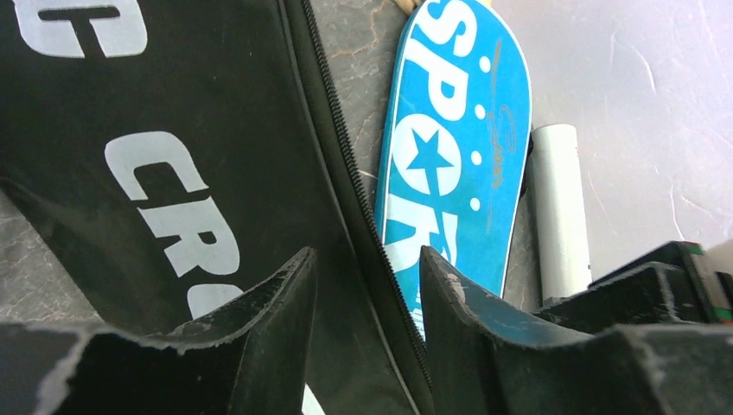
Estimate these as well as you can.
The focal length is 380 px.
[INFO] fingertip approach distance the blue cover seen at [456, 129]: 0.29 m
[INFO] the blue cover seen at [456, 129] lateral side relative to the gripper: right
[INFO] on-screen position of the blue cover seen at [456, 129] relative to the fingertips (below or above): above
